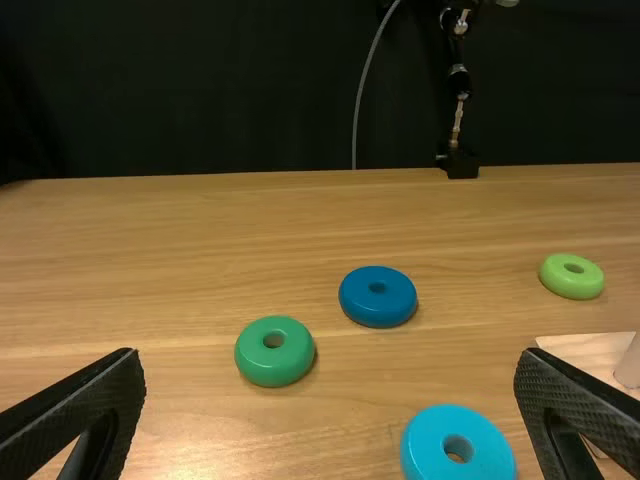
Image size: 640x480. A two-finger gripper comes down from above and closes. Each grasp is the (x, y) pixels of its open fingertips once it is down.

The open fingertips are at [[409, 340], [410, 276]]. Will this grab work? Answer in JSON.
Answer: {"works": false, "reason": "slips"}

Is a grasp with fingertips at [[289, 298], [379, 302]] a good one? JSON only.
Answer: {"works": false, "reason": "finger_hits_object"}

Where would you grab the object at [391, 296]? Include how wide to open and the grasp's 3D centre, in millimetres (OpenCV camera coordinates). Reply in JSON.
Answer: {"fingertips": [[328, 294], [427, 306]], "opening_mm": 87, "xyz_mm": [47, 55, 345]}

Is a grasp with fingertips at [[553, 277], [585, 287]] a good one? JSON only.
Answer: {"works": false, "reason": "too_narrow"}

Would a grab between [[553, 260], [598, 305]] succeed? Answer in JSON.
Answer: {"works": true}

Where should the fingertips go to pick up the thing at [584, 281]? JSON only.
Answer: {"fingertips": [[528, 267], [614, 297]]}

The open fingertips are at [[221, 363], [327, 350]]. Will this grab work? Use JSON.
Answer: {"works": true}

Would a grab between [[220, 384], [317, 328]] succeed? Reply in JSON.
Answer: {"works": true}

